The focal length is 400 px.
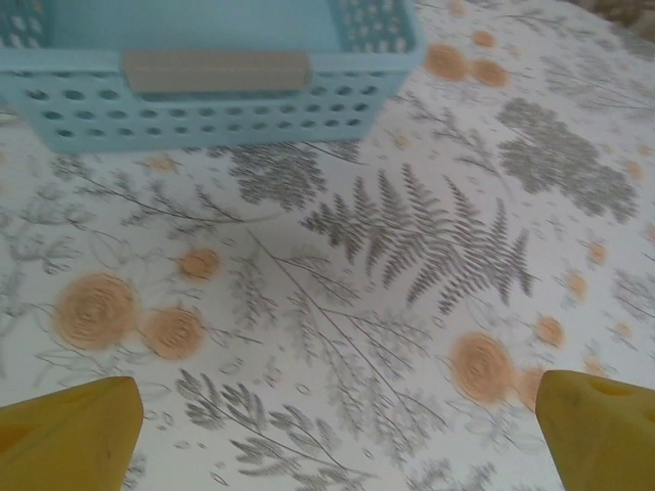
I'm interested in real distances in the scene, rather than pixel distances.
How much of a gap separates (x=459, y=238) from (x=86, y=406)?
0.234 meters

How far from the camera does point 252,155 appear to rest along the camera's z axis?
0.254 metres

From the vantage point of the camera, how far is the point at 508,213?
28.1 centimetres

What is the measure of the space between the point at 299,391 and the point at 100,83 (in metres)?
0.176

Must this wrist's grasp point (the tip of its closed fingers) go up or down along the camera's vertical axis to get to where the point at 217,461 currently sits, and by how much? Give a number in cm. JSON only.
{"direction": "down", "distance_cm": 7.0}

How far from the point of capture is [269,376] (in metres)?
0.210

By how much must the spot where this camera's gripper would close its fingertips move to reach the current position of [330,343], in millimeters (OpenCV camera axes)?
(-2, 20, 129)

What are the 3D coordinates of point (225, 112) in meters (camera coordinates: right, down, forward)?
(-0.057, -0.072, 0.213)

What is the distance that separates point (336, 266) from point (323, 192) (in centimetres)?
5.0

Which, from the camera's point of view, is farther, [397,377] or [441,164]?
[441,164]

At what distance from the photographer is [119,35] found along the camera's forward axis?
0.262 meters

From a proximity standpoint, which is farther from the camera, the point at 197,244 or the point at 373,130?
the point at 373,130

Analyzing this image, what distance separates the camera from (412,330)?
235 millimetres

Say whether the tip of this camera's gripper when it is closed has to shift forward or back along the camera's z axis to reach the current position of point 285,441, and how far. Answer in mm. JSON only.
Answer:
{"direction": "forward", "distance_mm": 106}

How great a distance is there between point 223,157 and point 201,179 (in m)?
0.021

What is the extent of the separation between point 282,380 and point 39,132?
0.180 metres

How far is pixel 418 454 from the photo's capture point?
21.1 centimetres

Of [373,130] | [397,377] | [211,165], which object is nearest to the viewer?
[397,377]

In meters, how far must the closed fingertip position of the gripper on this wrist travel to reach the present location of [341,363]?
0.130

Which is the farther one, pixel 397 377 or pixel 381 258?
pixel 381 258

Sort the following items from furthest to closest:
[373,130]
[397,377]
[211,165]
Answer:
[373,130], [211,165], [397,377]

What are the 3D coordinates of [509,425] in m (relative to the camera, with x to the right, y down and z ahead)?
(0.102, 0.103, 0.227)

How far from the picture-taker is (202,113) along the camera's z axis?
210mm

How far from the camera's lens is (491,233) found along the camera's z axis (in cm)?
27.2

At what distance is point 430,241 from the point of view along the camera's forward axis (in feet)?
0.852

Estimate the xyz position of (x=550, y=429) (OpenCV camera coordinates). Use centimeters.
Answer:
(5.0, 4.1, 8.9)

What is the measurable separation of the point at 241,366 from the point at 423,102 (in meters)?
0.228
